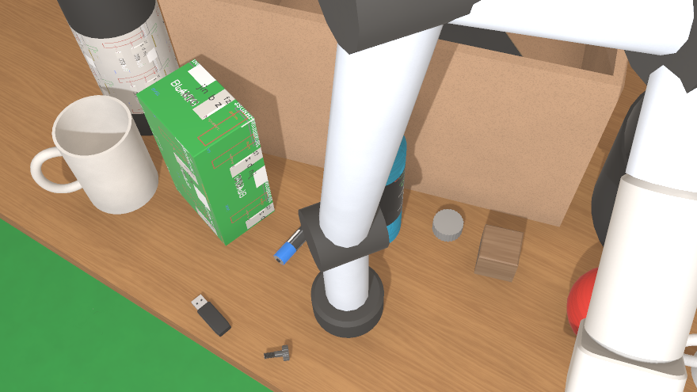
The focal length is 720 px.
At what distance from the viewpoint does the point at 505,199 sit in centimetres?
72.7

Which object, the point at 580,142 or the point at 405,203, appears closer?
the point at 580,142

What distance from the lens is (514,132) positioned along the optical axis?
2.088 feet

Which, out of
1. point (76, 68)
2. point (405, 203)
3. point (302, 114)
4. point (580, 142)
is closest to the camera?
point (580, 142)

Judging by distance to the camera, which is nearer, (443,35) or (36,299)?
(443,35)

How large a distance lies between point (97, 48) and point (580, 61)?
1.782ft

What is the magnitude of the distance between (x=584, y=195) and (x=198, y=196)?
40.1cm

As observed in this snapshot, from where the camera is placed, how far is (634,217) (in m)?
0.293

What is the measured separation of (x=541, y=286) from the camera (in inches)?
27.73

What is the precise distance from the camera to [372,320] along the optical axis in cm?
66.3

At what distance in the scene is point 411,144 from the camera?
2.292 feet

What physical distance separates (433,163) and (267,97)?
177 mm

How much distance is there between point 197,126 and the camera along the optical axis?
617mm

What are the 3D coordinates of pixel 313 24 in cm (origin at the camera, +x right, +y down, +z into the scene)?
(-2.9, -14.4, 60.0)

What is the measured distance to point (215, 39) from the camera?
65.6 centimetres

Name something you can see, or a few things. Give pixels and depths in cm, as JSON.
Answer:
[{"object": "plug", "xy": [211, 315], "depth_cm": 68.9}, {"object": "cube", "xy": [499, 253], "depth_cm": 68.3}, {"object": "box", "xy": [209, 150], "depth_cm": 60.9}, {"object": "bolt", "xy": [279, 353], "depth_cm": 66.4}]

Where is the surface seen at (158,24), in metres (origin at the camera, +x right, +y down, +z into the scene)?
(-0.190, -0.171, 0.718)

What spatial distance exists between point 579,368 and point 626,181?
82 mm
